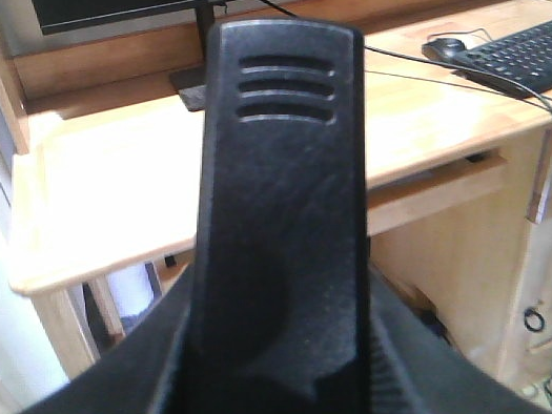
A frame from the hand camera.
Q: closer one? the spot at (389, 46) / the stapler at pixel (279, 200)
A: the stapler at pixel (279, 200)
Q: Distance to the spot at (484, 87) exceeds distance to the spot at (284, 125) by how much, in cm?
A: ~72.9 centimeters
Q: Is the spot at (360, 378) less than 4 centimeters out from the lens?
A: no
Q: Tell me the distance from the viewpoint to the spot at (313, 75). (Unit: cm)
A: ~10.8 centimeters
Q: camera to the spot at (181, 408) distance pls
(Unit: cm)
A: ~9.0 centimeters
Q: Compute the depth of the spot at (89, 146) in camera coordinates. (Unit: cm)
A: ~78.7 centimeters
